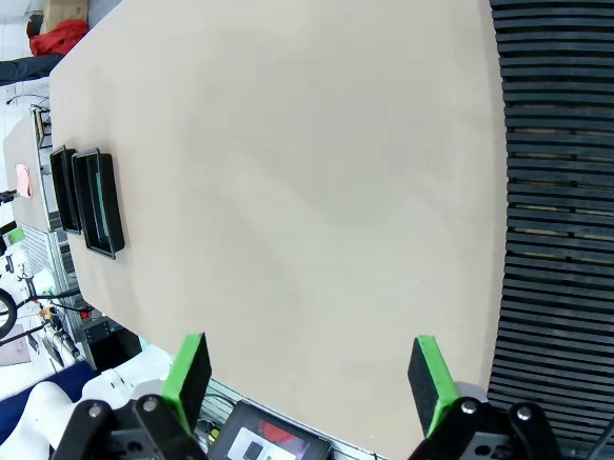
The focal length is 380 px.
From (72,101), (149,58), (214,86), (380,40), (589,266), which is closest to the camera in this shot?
(589,266)

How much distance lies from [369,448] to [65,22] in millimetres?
3112

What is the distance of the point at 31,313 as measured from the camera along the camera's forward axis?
81.69 inches

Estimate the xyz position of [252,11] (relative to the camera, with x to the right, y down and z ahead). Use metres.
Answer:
(-0.053, -0.217, 0.326)

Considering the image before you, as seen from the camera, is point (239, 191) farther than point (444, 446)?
Yes

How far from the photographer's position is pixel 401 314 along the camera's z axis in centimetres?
30.9

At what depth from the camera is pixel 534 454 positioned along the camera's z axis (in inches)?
2.73

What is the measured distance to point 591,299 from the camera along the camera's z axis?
0.628 ft

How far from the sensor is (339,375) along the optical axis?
37.0 centimetres

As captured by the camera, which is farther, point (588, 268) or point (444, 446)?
point (588, 268)

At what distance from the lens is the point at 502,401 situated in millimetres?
242

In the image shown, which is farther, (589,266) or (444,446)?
(589,266)

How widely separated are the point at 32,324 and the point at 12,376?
0.722 meters

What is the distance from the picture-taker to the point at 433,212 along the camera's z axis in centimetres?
27.2

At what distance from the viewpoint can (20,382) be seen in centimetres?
232.2

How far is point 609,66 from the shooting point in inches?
6.10

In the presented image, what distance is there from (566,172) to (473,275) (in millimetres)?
107

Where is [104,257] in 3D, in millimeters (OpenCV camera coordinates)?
(-408, 54, 685)

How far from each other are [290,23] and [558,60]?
0.746 feet

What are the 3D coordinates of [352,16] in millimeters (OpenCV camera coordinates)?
(37, -173, 269)

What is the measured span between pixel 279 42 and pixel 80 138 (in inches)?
21.27

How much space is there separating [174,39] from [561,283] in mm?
470

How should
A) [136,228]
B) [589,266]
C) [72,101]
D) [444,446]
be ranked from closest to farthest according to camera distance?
[444,446] → [589,266] → [136,228] → [72,101]
